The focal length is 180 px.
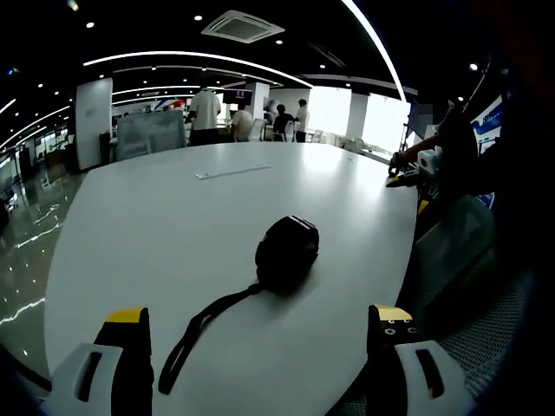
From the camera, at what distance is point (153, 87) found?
4218mm

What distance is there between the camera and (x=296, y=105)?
5.792 m

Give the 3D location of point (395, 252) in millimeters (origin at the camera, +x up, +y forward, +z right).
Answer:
(-71, 322, 271)

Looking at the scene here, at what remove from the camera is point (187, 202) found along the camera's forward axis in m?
0.402

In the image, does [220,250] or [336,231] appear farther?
[336,231]

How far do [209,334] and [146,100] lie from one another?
766.0cm

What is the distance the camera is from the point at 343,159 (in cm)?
115.0

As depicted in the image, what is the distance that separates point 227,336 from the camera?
168 mm

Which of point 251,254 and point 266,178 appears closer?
point 251,254

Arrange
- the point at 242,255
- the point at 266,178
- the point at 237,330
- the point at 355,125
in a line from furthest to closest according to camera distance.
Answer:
the point at 355,125
the point at 266,178
the point at 242,255
the point at 237,330

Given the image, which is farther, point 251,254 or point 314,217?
point 314,217

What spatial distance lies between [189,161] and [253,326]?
71.1 centimetres

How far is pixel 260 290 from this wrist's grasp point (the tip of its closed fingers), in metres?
0.119

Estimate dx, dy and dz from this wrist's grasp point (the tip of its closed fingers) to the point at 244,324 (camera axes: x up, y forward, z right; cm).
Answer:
(-6.1, 6.8, -3.0)

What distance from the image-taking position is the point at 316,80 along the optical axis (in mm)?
5055

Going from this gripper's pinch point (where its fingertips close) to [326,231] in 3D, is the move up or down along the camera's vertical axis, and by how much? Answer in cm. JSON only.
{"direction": "up", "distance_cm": 3.4}

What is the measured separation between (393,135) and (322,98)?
111.63 inches

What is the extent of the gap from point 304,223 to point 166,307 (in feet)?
0.659

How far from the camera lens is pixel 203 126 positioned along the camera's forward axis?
2546 millimetres

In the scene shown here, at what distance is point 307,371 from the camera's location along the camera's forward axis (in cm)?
13.9

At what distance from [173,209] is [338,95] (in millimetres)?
6642

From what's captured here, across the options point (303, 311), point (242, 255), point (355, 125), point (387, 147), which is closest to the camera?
point (303, 311)

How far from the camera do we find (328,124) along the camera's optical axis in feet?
17.904

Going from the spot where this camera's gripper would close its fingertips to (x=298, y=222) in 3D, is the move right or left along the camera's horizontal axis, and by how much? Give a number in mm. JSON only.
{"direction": "right", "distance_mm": 32}

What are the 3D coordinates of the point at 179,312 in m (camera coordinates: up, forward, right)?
(-0.111, 0.181, -0.106)

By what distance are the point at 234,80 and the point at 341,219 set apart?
737.9cm

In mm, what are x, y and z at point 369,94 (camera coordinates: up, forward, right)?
(4019, 4184, 3236)
